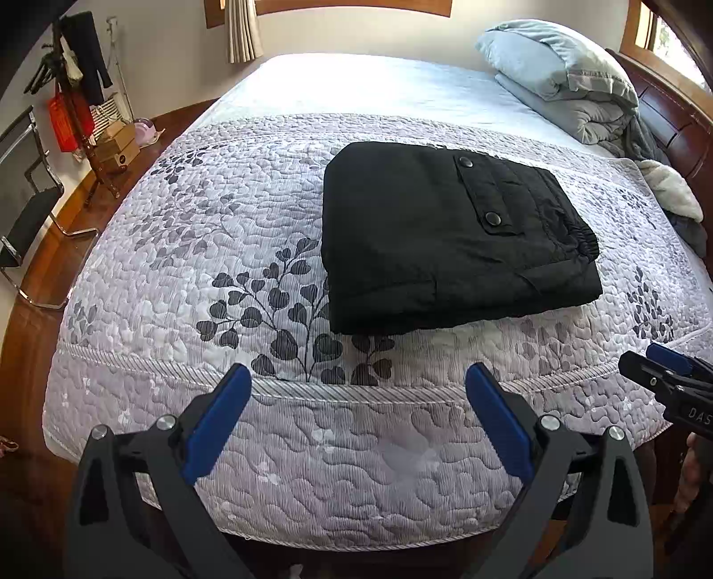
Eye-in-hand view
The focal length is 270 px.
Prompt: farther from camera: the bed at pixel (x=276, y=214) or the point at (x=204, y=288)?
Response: bed at pixel (x=276, y=214)

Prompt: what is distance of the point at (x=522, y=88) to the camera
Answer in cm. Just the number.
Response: 78.4

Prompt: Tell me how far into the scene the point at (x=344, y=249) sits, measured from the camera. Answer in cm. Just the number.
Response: 20.6

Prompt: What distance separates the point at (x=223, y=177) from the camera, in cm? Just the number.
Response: 41.8

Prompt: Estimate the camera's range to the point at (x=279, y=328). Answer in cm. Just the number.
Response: 27.0

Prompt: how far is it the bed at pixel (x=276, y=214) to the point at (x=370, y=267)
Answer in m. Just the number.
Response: 0.225

